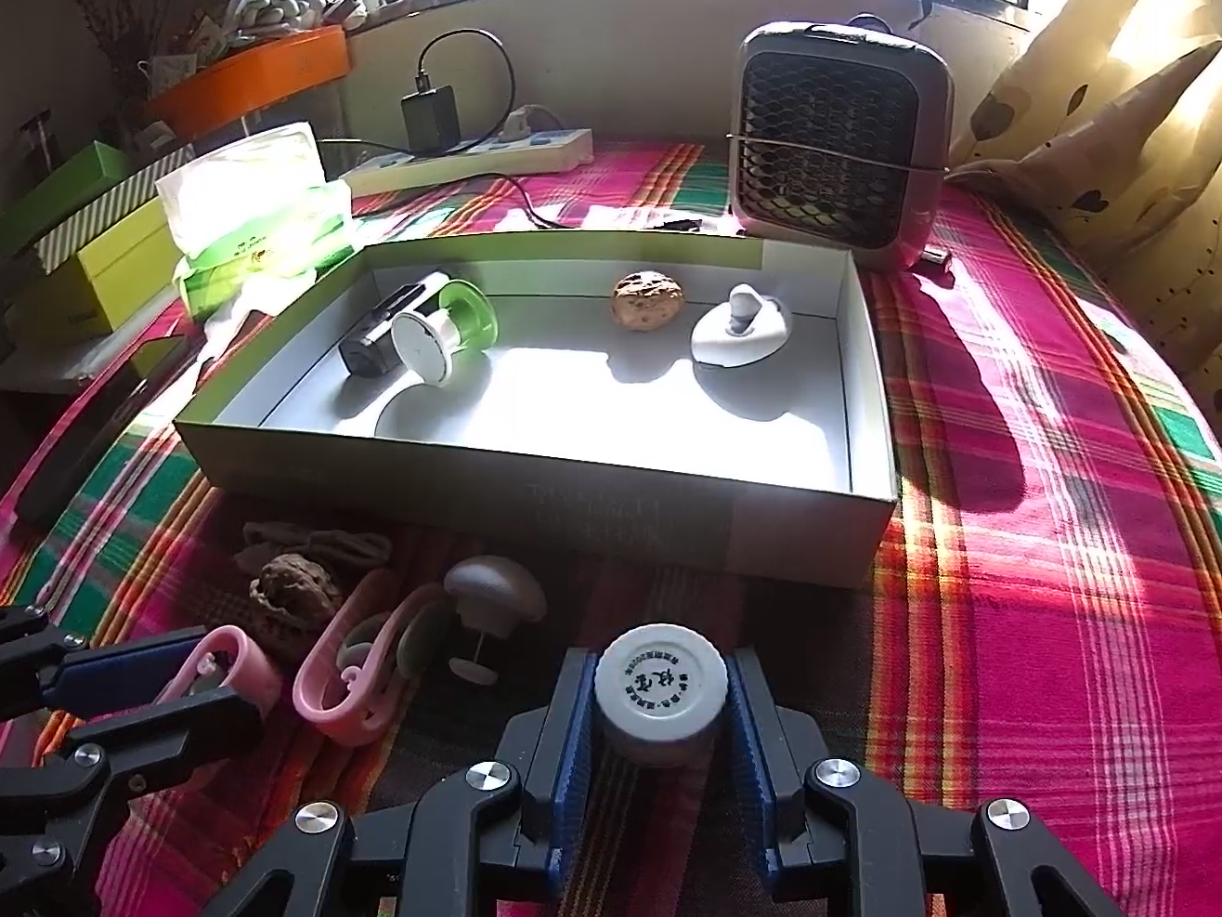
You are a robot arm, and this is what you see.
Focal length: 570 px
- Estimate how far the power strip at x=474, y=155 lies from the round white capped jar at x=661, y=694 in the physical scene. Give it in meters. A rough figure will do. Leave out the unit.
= 0.49
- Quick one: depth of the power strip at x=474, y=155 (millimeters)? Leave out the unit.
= 410
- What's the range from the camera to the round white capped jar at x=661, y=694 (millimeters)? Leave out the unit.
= 107
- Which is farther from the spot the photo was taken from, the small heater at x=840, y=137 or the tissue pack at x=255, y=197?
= tissue pack
